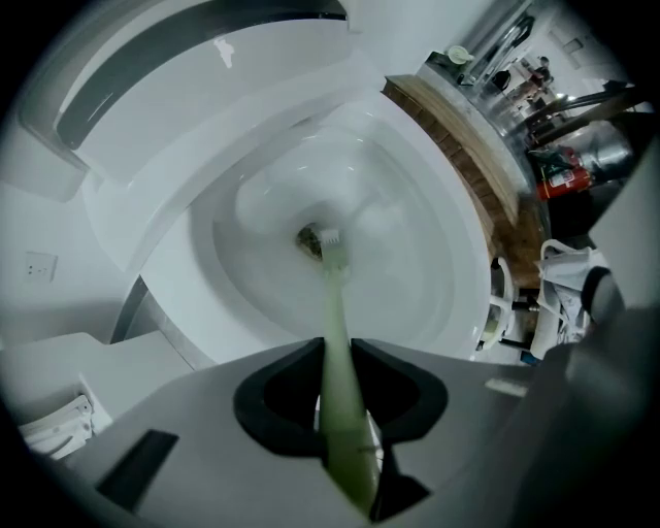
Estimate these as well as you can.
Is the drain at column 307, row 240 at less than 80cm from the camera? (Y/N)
Y

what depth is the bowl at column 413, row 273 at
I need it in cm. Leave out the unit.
27.0

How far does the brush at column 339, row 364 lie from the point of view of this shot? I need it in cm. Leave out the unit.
9.2

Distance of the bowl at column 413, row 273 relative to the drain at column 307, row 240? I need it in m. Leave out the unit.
0.256

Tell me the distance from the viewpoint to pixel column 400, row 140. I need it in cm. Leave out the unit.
17.5

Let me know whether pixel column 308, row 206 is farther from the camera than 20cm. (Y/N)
Y

